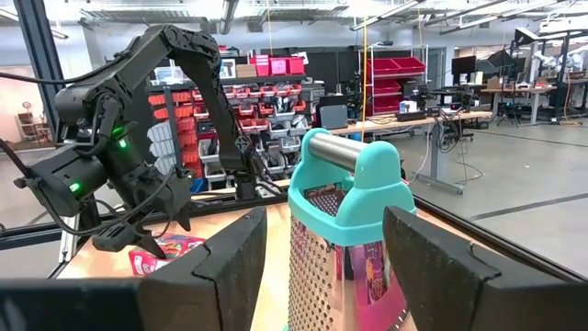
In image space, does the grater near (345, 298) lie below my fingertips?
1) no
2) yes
2
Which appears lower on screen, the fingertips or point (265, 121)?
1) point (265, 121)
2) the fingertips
2
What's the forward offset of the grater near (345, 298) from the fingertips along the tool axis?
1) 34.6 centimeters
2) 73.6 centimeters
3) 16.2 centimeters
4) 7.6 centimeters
4
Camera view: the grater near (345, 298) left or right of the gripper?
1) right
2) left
1
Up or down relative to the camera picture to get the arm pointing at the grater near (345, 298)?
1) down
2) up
1
